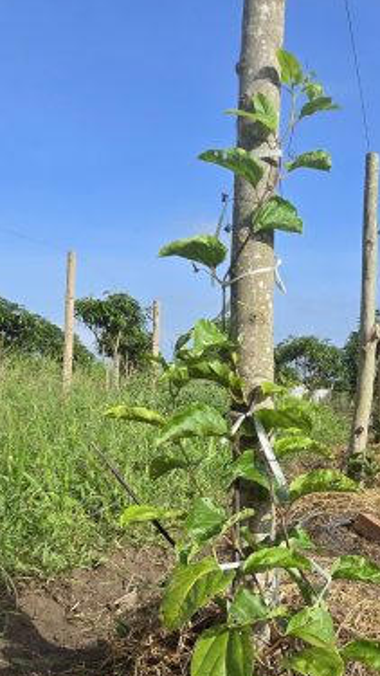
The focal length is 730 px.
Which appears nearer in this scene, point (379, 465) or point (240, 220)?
point (240, 220)

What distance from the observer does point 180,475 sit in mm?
4619

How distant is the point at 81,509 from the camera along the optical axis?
3.51 meters

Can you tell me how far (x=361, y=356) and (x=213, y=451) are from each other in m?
2.63

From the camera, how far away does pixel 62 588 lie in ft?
9.32

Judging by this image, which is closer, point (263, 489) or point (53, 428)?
point (263, 489)

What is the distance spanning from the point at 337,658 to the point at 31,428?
3315 mm

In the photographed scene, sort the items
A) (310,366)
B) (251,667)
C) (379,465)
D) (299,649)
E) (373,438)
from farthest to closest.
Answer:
(310,366)
(373,438)
(379,465)
(299,649)
(251,667)

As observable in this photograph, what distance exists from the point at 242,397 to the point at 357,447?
552cm

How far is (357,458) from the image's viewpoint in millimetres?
6192

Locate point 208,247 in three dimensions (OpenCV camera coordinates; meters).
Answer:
(0.04, -0.19, 1.66)

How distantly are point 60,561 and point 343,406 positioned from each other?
17645 mm

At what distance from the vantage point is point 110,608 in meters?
2.62

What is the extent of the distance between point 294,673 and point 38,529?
1.89m

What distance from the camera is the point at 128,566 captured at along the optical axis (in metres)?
3.14

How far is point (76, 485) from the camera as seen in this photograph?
3745 millimetres

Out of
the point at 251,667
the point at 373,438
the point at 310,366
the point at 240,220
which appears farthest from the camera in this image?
the point at 310,366

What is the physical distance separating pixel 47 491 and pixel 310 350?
30.6m

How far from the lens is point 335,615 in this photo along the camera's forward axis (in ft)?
6.13

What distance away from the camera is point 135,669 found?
1543mm

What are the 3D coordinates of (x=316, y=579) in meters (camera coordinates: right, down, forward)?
(0.39, 0.76, 2.18)

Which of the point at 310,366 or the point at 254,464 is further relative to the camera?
the point at 310,366

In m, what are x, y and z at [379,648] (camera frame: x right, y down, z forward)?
(0.38, 0.63, 1.38)
